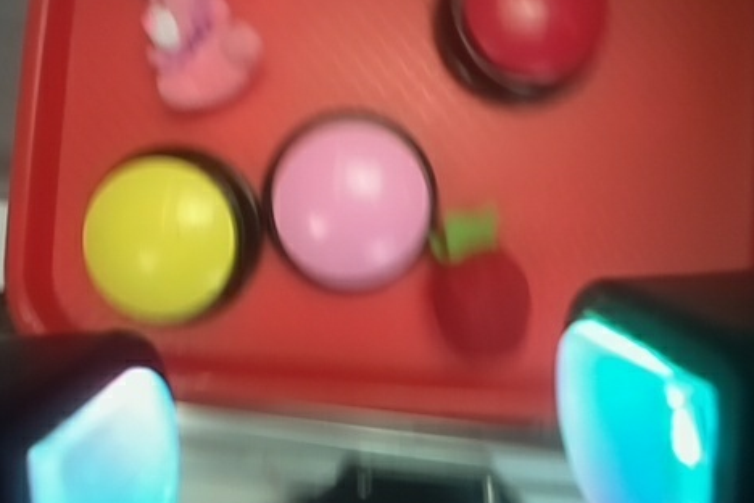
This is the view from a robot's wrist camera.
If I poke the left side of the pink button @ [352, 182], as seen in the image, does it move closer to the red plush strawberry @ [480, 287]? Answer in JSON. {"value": "yes"}
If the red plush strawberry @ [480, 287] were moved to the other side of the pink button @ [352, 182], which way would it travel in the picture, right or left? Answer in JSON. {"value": "left"}
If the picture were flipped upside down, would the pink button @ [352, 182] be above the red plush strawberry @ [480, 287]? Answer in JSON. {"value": "no"}
